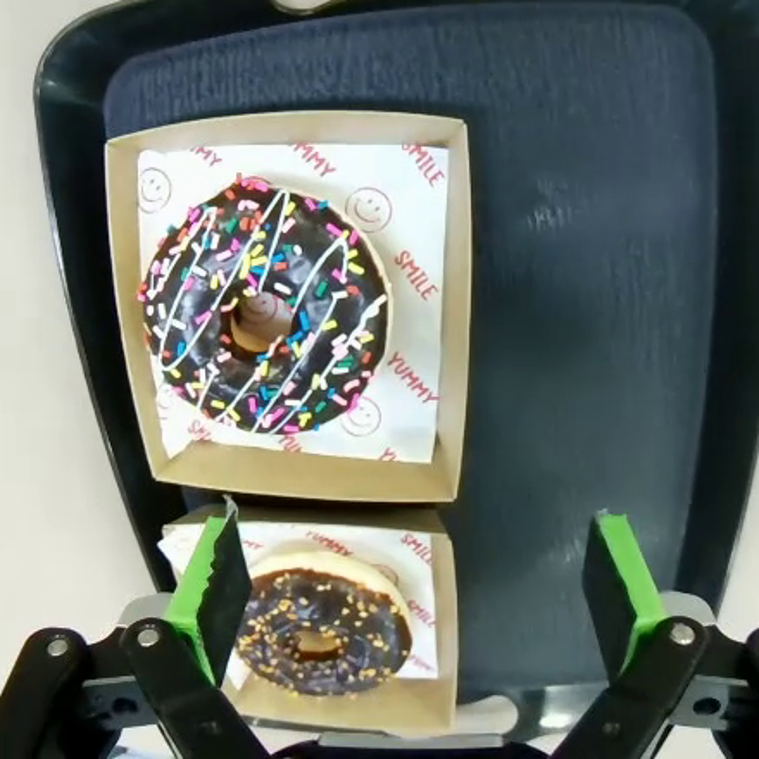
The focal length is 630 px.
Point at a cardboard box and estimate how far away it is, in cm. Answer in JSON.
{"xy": [207, 464], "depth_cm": 25.4}
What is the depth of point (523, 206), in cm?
23.1
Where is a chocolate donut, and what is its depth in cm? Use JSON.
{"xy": [261, 240], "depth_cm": 21.1}
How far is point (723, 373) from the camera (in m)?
0.244
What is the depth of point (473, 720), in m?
0.336
